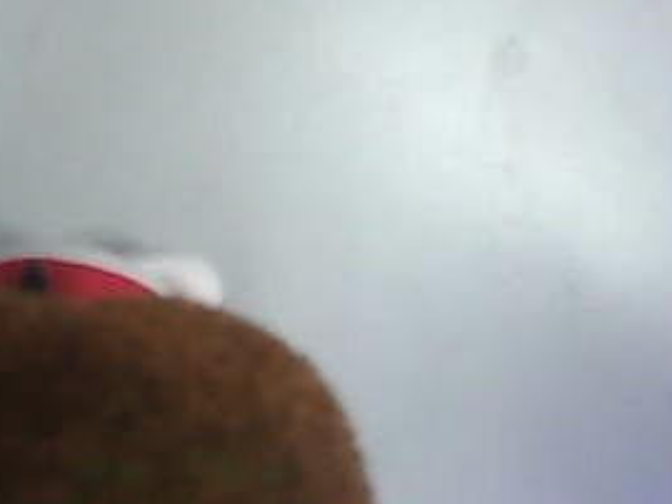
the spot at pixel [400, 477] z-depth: 20.4 cm
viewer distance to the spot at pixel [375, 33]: 19.7 cm
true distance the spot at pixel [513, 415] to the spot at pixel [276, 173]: 6.0 cm
